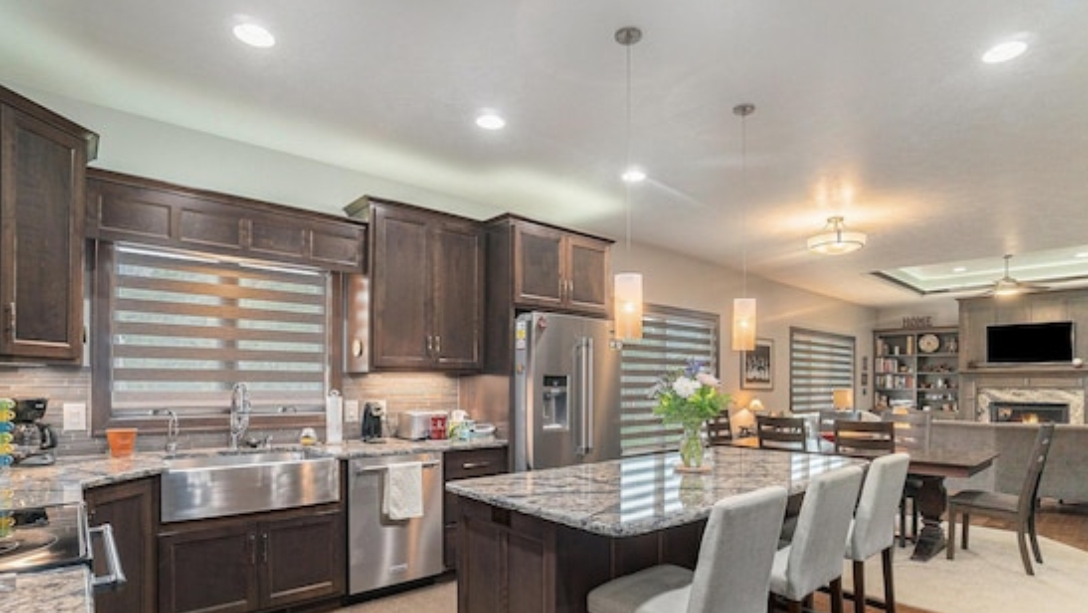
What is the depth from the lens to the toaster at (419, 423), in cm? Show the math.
Opposite edges: (397, 425), (447, 425)
Actual size across the view: about 34.2 cm
Apparent size = 447 - 397 = 50 px
Focal length: about 610 px
Depth = focal length * actual size / apparent size = 610 * 34.2 / 50 = 417.2 cm
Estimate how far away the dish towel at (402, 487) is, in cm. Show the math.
Opposite edges: (402, 462), (402, 520)
Actual size across the view: about 34.7 cm
Apparent size = 520 - 462 = 58 px
Depth = focal length * actual size / apparent size = 610 * 34.7 / 58 = 364.9 cm
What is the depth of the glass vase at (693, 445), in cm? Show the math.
Opposite edges: (692, 420), (692, 471)
Actual size across the view: about 23.3 cm
Apparent size = 471 - 420 = 51 px
Depth = focal length * actual size / apparent size = 610 * 23.3 / 51 = 278.7 cm
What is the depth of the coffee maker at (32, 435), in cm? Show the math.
Opposite edges: (34, 398), (34, 463)
Actual size across the view: about 31.6 cm
Apparent size = 463 - 398 = 65 px
Depth = focal length * actual size / apparent size = 610 * 31.6 / 65 = 296.6 cm
